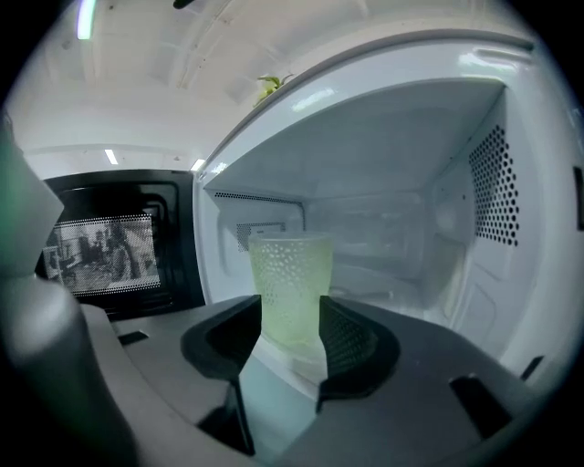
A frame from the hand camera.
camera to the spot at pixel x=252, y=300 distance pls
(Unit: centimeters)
8.3
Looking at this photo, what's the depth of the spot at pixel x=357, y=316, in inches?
2.5
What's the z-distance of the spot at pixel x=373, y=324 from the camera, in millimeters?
53
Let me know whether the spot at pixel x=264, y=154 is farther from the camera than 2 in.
yes
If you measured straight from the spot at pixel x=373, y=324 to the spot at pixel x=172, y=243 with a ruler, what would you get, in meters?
0.243
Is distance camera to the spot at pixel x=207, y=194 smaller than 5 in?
no
